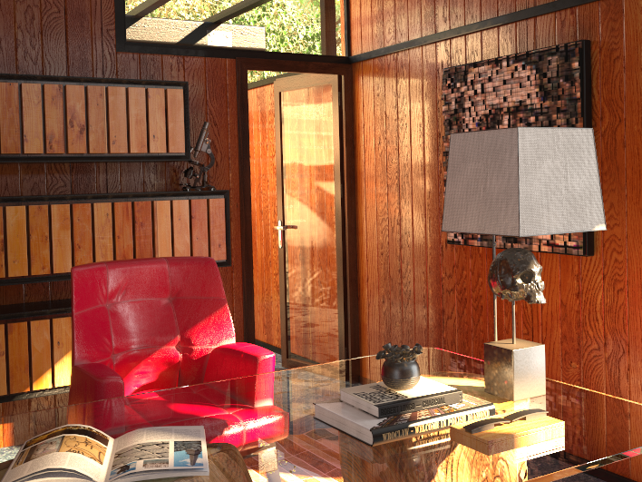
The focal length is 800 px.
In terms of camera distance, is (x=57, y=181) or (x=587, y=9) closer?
(x=587, y=9)

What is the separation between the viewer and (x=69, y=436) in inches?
73.7

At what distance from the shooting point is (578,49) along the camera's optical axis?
3.14 m

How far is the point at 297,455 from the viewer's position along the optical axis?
182 cm

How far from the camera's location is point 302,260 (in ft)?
17.1

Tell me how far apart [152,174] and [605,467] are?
8.45 ft

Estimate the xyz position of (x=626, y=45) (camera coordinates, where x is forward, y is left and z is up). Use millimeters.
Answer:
(3017, -1176, 751)

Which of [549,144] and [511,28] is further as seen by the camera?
[511,28]

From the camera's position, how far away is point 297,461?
5.85 ft

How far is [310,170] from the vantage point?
5.08 metres

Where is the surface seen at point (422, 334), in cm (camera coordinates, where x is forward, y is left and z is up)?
(432, -54, -50)

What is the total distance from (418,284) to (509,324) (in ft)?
2.35

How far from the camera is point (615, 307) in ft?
10.4

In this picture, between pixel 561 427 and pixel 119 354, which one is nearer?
pixel 561 427

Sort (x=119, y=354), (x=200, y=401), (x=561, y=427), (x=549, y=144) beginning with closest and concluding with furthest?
(x=561, y=427)
(x=549, y=144)
(x=200, y=401)
(x=119, y=354)

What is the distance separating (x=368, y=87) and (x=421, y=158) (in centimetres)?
66

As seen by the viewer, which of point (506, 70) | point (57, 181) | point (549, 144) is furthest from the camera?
point (57, 181)

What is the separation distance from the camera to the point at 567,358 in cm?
341

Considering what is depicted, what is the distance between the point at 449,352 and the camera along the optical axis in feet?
9.17

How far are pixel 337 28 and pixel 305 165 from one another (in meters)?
0.90

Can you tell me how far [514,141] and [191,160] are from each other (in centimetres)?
237

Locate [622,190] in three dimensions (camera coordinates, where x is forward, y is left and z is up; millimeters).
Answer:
(3084, -1178, 197)

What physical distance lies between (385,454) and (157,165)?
9.05ft
